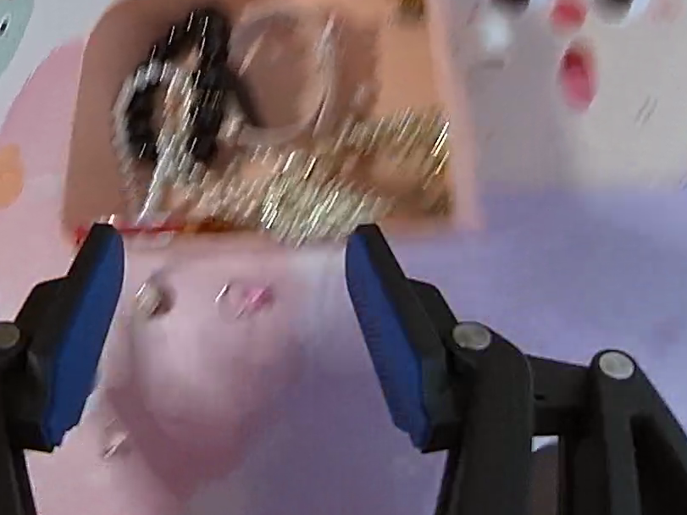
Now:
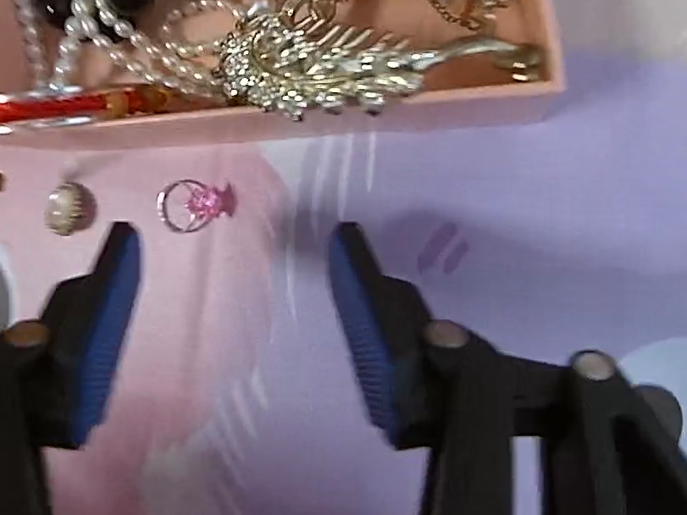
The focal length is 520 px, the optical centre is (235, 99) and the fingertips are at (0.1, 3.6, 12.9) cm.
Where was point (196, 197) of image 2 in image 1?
[244, 296]
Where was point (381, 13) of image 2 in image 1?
[373, 169]
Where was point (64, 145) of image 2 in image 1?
[151, 254]
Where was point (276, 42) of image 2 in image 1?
[297, 190]
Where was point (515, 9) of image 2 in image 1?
[452, 171]
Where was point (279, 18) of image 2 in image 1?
[302, 172]
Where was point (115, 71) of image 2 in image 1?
[189, 204]
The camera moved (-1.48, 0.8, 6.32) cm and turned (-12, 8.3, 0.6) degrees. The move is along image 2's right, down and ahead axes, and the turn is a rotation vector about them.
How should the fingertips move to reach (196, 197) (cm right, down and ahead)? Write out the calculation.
In image 1: (244, 296)
Lens distortion: too large to triangulate
Depth by eye: about 16.0 cm
Right of the camera = (x - centre x) * depth / focal length = (196 - 235) * 16.0 / 520 = -1.2 cm
Down from the camera = (y - centre y) * depth / focal length = (197 - 99) * 16.0 / 520 = 3.0 cm
Offset = (right, down, depth) - fingertips = (-1.2, 3.0, 16.0) - (0.1, 3.6, 12.9) = (-1.3, -0.6, 3.1) cm
Between the fingers? no
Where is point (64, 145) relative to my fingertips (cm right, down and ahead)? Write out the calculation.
In image 1: (151, 254)
Lens distortion: too large to triangulate
Depth by eye: about 16.8 cm
Right of the camera: about -5.7 cm
Down from the camera: about 1.5 cm
Offset = (right, down, depth) - fingertips = (-5.7, 1.5, 16.8) - (0.1, 3.6, 12.9) = (-5.8, -2.1, 3.9) cm
Between the fingers? no
